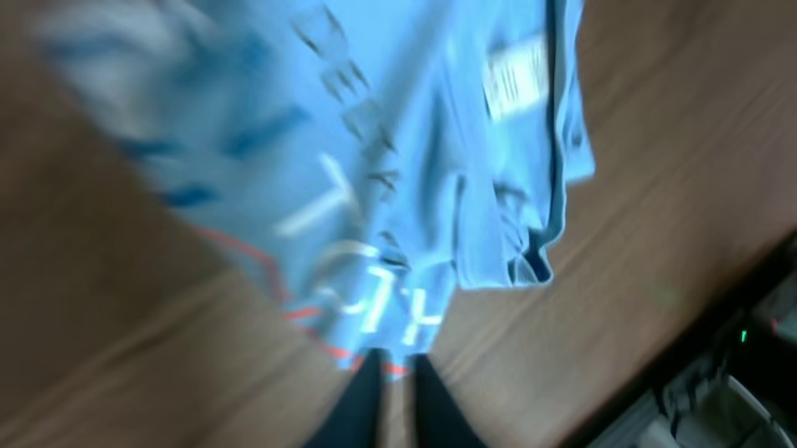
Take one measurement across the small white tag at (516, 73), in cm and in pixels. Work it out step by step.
Real span: about 3.6 cm
Opposite edges: (509, 49), (528, 108)
Span in the image = sqrt((528 - 509)^2 + (108 - 49)^2) = 62 px
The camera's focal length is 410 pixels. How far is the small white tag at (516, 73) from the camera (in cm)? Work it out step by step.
Depth = focal length * real span / span in the image = 410 * 3.6 / 62 = 23.8 cm
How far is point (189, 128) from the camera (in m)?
0.178
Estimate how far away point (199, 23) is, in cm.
16.6
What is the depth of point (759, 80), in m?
0.324
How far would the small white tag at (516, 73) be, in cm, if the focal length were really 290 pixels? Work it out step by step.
Depth = focal length * real span / span in the image = 290 * 3.6 / 62 = 16.8 cm
